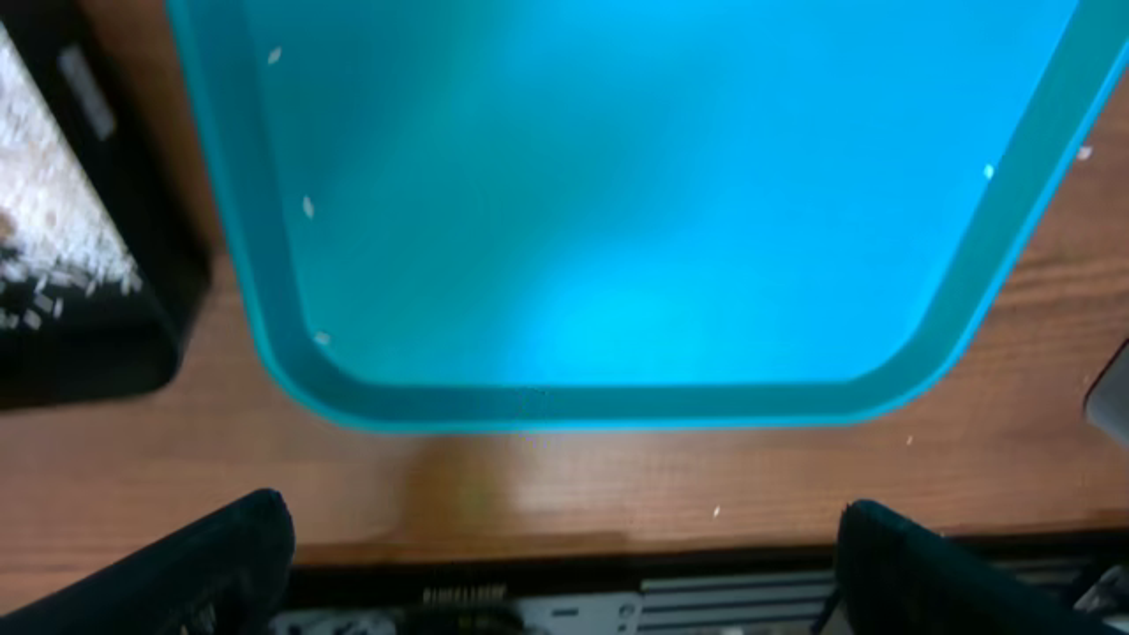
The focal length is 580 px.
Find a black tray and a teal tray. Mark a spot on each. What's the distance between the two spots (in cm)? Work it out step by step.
Black tray: pixel (106, 336), depth ~ 22.1 cm
Teal tray: pixel (618, 212), depth ~ 21.9 cm
Offset across the image ~ 20.4 cm
Depth offset = 22.1 - 21.9 = 0.2 cm
Distance = sqrt(offset across the image**2 + depth offset**2) = sqrt(20.4**2 + 0.2**2) = 20.4 cm
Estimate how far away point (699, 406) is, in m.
0.269
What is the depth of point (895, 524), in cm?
8.1
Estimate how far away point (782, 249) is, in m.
0.235
